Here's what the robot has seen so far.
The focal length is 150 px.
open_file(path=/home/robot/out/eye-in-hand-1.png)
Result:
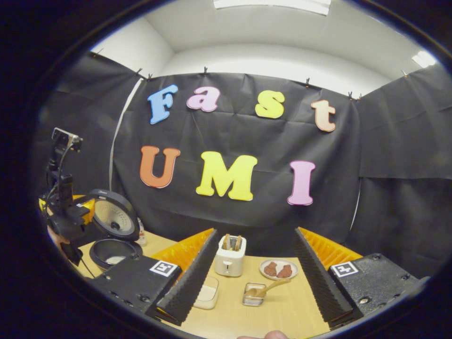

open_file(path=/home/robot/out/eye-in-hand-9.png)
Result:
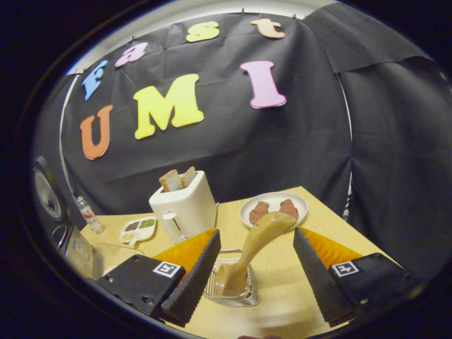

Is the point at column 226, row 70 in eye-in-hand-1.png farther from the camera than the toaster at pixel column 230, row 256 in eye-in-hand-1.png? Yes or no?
Yes.
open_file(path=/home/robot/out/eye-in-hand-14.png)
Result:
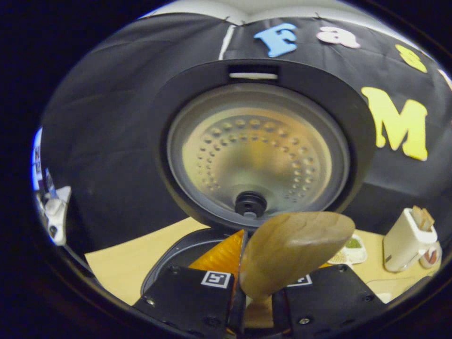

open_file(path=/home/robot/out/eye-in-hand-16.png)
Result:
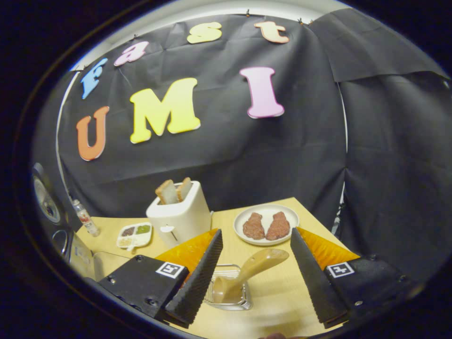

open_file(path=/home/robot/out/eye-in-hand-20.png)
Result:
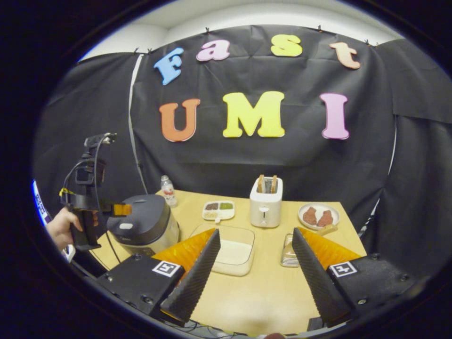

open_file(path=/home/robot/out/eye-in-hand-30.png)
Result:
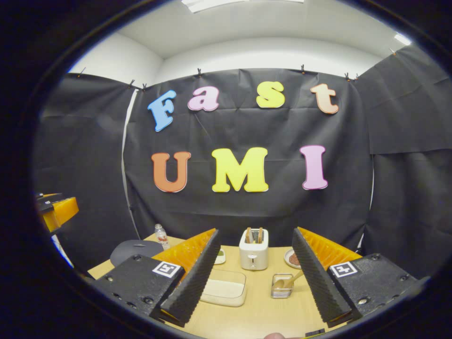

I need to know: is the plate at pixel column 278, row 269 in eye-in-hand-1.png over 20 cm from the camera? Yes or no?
Yes.
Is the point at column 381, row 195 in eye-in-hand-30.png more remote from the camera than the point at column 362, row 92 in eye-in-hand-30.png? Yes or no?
No.
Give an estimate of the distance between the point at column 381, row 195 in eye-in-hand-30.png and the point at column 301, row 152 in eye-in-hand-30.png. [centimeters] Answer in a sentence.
The point at column 381, row 195 in eye-in-hand-30.png and the point at column 301, row 152 in eye-in-hand-30.png sit about 68.1 cm from each other.
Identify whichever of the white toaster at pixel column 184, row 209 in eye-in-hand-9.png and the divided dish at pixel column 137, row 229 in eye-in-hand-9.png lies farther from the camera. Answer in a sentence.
Of the white toaster at pixel column 184, row 209 in eye-in-hand-9.png and the divided dish at pixel column 137, row 229 in eye-in-hand-9.png, the one sitting further away is the divided dish.
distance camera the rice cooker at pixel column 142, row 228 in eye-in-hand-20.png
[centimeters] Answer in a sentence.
Looking through the camera, the rice cooker at pixel column 142, row 228 in eye-in-hand-20.png is about 36.1 cm away.
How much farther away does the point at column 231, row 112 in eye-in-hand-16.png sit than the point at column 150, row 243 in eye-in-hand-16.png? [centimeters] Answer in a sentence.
Seen from the camera, the point at column 231, row 112 in eye-in-hand-16.png lies further off than the point at column 150, row 243 in eye-in-hand-16.png by about 22.0 cm.
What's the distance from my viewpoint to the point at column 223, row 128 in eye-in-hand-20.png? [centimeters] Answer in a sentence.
From where the picture was taken, the point at column 223, row 128 in eye-in-hand-20.png is about 91.3 cm away.
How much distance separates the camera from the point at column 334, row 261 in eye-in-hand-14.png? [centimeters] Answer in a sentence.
The point at column 334, row 261 in eye-in-hand-14.png lies at roughly 26.2 cm from the camera.
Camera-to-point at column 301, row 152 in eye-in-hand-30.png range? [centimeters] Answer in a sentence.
Judging by eye, the point at column 301, row 152 in eye-in-hand-30.png is 87.8 cm from the camera.
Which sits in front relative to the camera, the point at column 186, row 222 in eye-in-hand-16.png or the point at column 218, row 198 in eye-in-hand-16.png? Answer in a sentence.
Measured from the camera, the closer of the point at column 186, row 222 in eye-in-hand-16.png and the point at column 218, row 198 in eye-in-hand-16.png is the point at column 186, row 222 in eye-in-hand-16.png.
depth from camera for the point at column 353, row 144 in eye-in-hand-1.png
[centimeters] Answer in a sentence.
The z-distance from the camera to the point at column 353, row 144 in eye-in-hand-1.png is 83.5 cm.
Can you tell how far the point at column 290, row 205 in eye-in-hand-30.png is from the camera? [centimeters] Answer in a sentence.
The point at column 290, row 205 in eye-in-hand-30.png is at a depth of 87.7 cm.
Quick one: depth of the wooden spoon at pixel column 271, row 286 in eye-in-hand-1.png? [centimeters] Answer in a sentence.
The wooden spoon at pixel column 271, row 286 in eye-in-hand-1.png lies at roughly 33.1 cm from the camera.
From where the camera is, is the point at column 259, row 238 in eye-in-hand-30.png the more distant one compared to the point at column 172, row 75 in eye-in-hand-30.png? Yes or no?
No.
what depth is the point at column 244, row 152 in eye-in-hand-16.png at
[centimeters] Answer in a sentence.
The z-distance from the camera to the point at column 244, row 152 in eye-in-hand-16.png is 68.0 cm.
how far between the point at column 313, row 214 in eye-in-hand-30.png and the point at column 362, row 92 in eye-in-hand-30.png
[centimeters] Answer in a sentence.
The point at column 313, row 214 in eye-in-hand-30.png and the point at column 362, row 92 in eye-in-hand-30.png sit about 120.0 cm from each other.
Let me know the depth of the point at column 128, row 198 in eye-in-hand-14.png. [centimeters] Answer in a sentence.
Looking through the camera, the point at column 128, row 198 in eye-in-hand-14.png is about 74.6 cm away.
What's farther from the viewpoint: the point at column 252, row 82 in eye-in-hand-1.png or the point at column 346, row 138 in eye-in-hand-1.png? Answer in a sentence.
Of the point at column 252, row 82 in eye-in-hand-1.png and the point at column 346, row 138 in eye-in-hand-1.png, the one sitting further away is the point at column 252, row 82 in eye-in-hand-1.png.
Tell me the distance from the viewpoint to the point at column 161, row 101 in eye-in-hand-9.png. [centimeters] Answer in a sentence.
The distance between the lens and the point at column 161, row 101 in eye-in-hand-9.png is 65.1 cm.
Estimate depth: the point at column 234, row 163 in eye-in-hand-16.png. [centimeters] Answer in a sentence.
The range from the camera to the point at column 234, row 163 in eye-in-hand-16.png is 69.0 cm.
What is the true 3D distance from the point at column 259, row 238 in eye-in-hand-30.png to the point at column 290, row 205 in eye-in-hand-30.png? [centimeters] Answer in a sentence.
The point at column 259, row 238 in eye-in-hand-30.png and the point at column 290, row 205 in eye-in-hand-30.png sit about 37.3 cm from each other.
